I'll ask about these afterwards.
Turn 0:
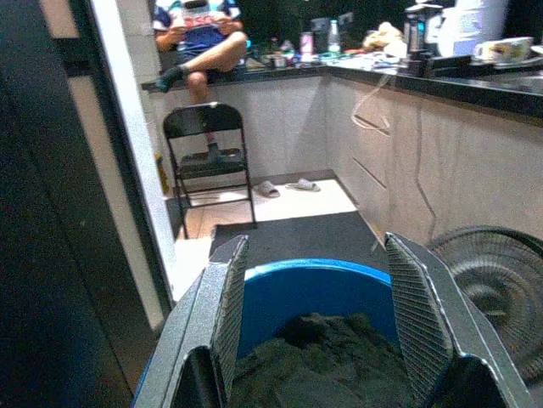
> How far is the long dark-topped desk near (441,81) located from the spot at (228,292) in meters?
About 1.085 meters.
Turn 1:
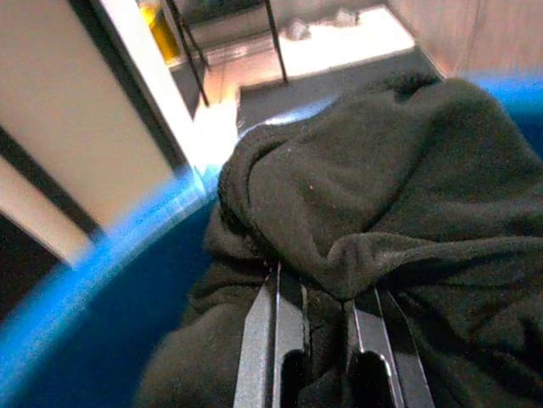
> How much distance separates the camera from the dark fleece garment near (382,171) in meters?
0.096 meters or so.
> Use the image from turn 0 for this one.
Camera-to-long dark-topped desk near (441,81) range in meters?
That's 0.977 meters.
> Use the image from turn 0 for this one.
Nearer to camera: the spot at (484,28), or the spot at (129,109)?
the spot at (129,109)
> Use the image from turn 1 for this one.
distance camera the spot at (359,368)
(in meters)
0.071 meters or so.
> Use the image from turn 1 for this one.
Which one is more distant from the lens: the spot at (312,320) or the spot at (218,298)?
The spot at (218,298), I'd say.
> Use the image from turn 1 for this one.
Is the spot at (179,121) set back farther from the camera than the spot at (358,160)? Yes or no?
Yes.
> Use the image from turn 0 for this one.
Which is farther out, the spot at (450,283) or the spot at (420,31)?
The spot at (420,31).
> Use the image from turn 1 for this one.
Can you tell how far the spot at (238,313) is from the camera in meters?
0.092 meters, roughly.
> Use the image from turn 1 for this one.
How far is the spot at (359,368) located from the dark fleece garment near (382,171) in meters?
0.051 meters or so.
